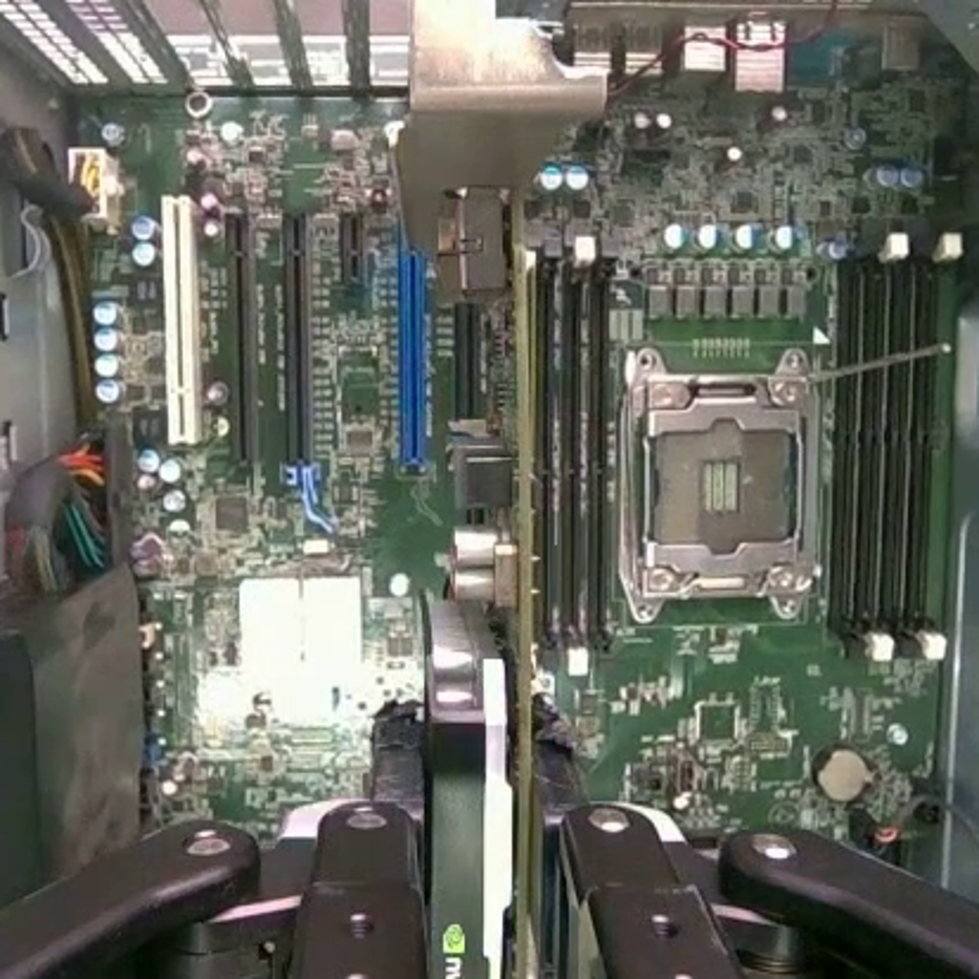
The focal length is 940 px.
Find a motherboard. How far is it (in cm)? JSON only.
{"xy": [740, 250], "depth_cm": 34.0}
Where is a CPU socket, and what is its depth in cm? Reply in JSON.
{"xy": [719, 449], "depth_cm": 34.8}
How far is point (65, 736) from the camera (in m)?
0.250
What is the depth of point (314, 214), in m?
0.337
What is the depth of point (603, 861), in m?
0.098
